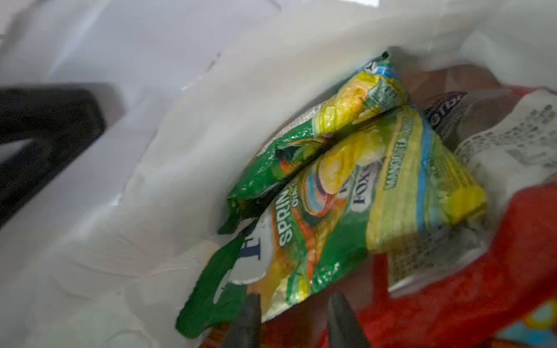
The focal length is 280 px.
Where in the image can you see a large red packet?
(525, 246)

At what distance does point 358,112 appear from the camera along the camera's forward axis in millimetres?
154

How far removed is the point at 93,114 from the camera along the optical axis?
0.080 meters

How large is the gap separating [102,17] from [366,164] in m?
0.112

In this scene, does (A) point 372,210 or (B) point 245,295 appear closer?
(A) point 372,210

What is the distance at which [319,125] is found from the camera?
6.49 inches

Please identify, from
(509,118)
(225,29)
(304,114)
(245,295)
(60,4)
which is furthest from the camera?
(304,114)

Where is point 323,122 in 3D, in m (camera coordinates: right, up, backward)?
(0.027, 0.029, -0.163)

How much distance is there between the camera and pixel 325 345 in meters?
0.125

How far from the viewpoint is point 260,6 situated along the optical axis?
71 mm

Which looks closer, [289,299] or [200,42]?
[200,42]

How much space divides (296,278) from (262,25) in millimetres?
98

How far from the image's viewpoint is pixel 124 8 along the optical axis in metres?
0.059

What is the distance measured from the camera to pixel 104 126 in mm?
87

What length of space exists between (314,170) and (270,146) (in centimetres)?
3.4

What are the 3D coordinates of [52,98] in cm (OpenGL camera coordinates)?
(-5.2, 1.7, -6.8)

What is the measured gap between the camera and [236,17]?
0.238 ft

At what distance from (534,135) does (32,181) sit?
160mm
